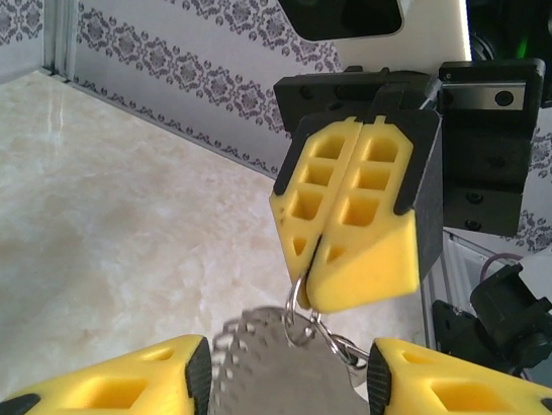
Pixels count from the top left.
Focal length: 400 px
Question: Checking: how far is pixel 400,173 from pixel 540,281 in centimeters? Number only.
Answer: 36.9

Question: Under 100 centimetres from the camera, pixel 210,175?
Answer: yes

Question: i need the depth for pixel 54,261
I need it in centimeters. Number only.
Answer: 40.9

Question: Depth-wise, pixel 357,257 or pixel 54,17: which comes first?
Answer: pixel 357,257

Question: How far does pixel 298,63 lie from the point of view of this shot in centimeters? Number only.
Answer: 65.6

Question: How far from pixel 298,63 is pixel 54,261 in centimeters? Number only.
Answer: 46.5

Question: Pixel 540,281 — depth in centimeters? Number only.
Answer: 39.6

